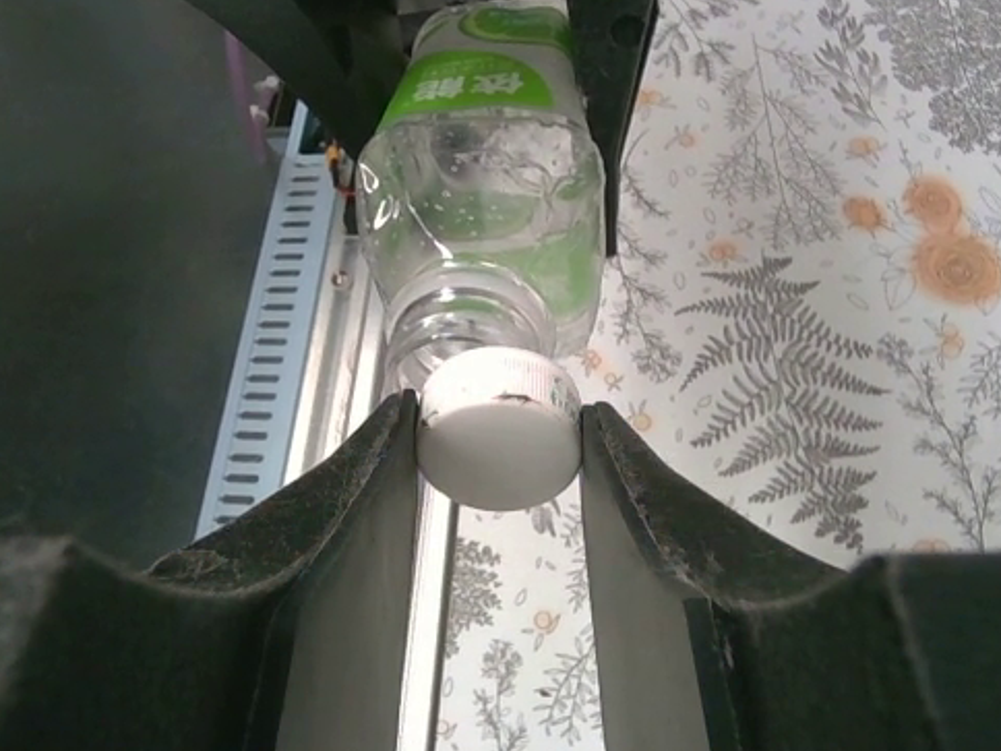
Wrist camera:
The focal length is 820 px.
[request] Tell me the width of the white cap in the real world.
[reply] Approx. 1.0in
[request] If I'm looking through this camera, how far away is the white cap?
[reply] Approx. 5.2in
